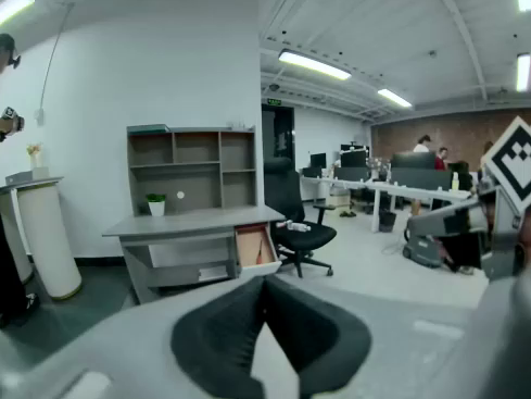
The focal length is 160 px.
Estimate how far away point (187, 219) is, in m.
1.04
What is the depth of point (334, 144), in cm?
449.2
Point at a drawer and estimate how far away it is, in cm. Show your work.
Position in the image: (257, 259)
Opposite edges: (236, 252), (273, 248)
Size in the image = √((273 - 236)² + (252 - 248)²) = 37 px
True size ≈ 22.1 cm
Distance = focal length · true size / size in the image = 160 · 22.1 / 37 = 95.6 cm
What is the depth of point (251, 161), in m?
1.36
